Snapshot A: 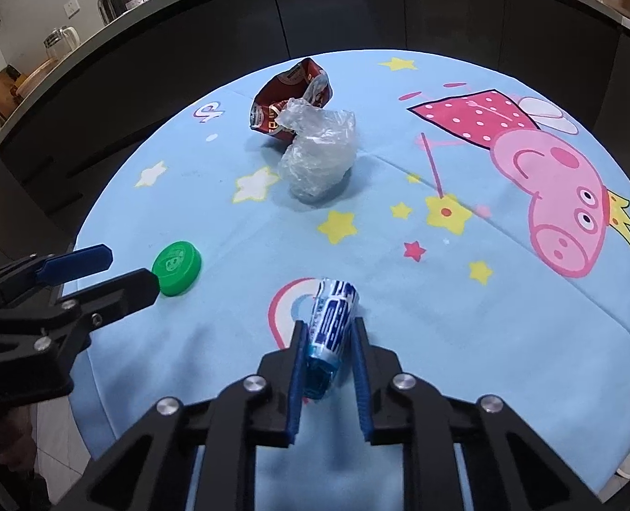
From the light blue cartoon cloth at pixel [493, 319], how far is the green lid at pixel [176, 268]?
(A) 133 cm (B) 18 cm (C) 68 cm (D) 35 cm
(B) 18 cm

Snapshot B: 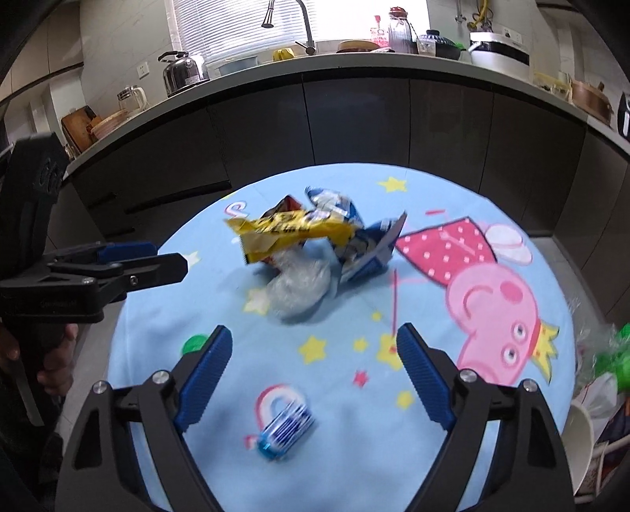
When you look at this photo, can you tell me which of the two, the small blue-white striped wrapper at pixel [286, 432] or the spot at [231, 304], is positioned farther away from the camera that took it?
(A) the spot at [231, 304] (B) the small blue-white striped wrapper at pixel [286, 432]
(A) the spot at [231, 304]

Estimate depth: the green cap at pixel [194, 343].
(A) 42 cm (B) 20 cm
(B) 20 cm

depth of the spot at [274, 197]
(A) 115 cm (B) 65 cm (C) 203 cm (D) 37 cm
(D) 37 cm

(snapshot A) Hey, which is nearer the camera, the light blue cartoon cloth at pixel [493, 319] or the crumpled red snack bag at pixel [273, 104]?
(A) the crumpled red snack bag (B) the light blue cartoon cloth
(B) the light blue cartoon cloth

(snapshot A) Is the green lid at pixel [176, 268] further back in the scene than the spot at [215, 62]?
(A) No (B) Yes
(A) No

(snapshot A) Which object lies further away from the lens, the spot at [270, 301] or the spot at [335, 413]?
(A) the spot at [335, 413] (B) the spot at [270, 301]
(B) the spot at [270, 301]

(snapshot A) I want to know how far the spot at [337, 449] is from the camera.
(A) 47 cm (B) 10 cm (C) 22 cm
(B) 10 cm

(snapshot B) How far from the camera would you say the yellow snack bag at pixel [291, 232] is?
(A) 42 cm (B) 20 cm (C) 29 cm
(B) 20 cm

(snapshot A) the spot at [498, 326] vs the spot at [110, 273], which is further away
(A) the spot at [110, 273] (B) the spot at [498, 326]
(A) the spot at [110, 273]

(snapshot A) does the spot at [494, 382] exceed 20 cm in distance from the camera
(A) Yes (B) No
(B) No

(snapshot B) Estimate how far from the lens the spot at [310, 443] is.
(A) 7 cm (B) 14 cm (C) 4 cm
(B) 14 cm

